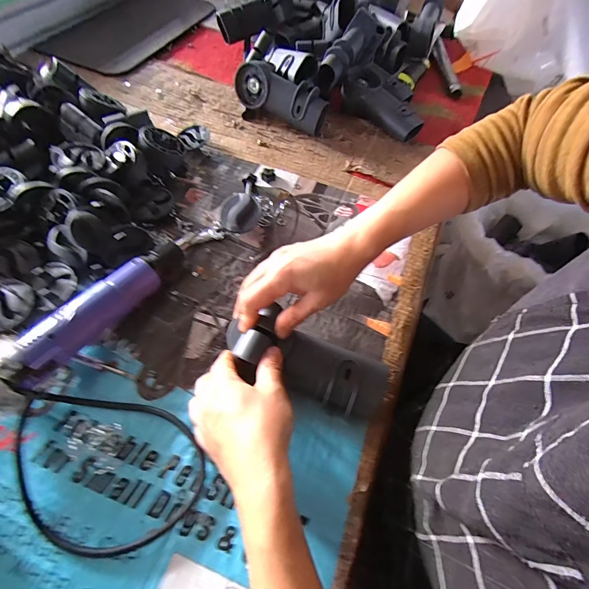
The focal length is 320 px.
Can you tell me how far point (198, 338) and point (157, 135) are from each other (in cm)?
31.3

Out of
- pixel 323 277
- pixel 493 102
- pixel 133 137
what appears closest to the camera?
pixel 323 277

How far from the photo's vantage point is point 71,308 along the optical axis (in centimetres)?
32.0

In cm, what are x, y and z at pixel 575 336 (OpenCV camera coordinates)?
(15.7, 2.4, 18.1)

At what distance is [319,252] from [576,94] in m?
0.22

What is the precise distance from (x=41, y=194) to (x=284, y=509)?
444mm

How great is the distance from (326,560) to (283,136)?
562mm

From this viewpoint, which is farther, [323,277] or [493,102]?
[493,102]

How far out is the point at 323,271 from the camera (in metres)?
0.28

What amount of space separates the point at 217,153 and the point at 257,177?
0.09 m

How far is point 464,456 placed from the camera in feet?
0.65

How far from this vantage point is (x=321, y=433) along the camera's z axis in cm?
31.6

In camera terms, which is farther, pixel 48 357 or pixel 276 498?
pixel 48 357

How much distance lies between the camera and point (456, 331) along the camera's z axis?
715 mm

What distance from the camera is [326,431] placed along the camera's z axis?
0.32 metres

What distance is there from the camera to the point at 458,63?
0.73 meters

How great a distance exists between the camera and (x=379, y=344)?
0.37 metres

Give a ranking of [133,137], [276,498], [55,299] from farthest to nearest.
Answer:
[133,137] > [55,299] > [276,498]

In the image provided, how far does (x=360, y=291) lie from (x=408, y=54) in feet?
1.96

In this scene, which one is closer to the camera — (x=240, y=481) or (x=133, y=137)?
(x=240, y=481)

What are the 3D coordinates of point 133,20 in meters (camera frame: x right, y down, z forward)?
(-0.388, -0.660, 0.782)

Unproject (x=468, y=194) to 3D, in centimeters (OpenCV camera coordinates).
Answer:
(15.6, -9.0, 29.1)

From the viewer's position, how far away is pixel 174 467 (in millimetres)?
294
